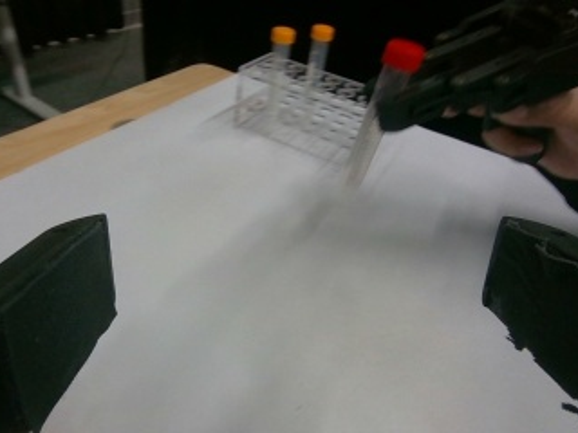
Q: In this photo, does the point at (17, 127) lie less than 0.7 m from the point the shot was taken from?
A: No.
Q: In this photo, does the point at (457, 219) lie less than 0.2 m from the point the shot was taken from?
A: No.
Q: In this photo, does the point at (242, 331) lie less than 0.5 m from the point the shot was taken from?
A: Yes.
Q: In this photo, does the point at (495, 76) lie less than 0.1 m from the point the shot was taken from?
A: No.
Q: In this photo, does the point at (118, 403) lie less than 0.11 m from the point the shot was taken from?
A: No.
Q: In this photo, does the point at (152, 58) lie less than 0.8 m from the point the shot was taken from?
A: No.
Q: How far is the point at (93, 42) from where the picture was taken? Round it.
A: Approximately 2.23 m.
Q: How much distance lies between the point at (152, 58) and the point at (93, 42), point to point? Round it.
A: Approximately 1.09 m.
